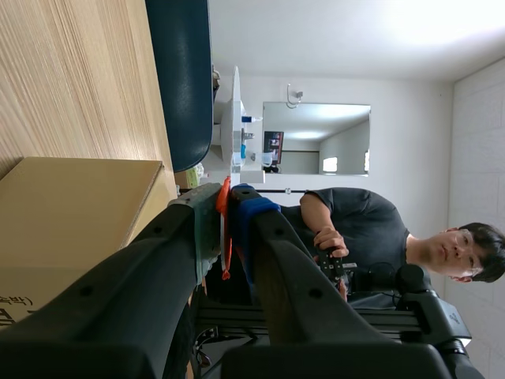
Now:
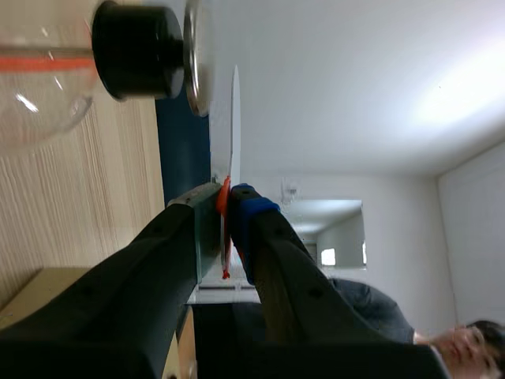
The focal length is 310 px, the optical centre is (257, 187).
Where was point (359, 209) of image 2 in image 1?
[366, 116]
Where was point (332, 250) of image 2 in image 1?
[335, 158]
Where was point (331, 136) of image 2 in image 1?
[344, 31]
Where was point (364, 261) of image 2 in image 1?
[366, 169]
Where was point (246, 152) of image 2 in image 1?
[249, 51]
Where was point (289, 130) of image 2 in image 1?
[298, 24]
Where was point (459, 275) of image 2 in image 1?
[458, 184]
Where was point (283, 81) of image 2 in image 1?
out of view
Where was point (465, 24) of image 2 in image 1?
out of view
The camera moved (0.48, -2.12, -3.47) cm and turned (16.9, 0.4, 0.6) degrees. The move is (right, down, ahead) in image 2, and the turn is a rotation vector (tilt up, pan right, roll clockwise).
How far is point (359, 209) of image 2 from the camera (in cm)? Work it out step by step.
In image 1: (366, 116)
Lens distortion: small
With the camera's turn undone = (366, 116) rotated by (-16.9, -0.4, -0.6) degrees = (361, 208)
Disparity in x = 361 - 359 = 2 px, too small to triangulate
Depth ~ 273.0 cm
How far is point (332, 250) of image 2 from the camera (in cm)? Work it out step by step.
In image 1: (335, 158)
Lens distortion: small
With the camera's turn undone = (335, 158) rotated by (-16.9, -0.4, -0.6) degrees = (334, 250)
Disparity in x = 334 - 332 = 2 px, too small to triangulate
Depth ~ 286.8 cm
